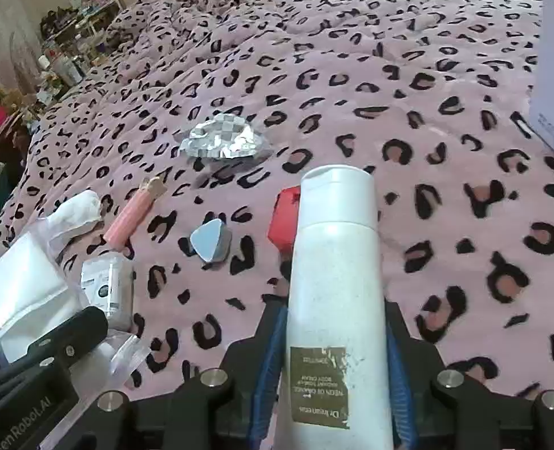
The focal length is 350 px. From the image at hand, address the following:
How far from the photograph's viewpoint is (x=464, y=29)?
437 mm

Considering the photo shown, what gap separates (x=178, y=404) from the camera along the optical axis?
0.227 ft

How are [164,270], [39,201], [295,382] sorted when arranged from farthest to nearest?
[39,201] → [164,270] → [295,382]

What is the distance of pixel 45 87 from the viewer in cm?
145.1

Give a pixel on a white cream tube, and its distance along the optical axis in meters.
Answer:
[338, 269], 0.105 meters

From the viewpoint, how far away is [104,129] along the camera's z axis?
0.68 metres

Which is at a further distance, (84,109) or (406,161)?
(84,109)

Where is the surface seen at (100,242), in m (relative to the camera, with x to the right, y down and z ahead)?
(-0.249, 0.024, 0.447)

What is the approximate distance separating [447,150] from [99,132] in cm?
68.0

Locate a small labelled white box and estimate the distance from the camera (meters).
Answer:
(109, 286), 0.345 meters

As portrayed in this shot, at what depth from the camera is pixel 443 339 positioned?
0.747ft

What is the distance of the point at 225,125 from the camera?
1.307ft

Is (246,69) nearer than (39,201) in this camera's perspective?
Yes

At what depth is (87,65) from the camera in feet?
5.07

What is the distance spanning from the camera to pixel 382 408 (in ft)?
0.29

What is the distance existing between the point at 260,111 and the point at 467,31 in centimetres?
35.5

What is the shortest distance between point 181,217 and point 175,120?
24.3 centimetres

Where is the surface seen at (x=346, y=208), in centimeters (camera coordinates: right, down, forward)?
(2.2, -0.5, 11.2)

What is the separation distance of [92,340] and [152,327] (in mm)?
194
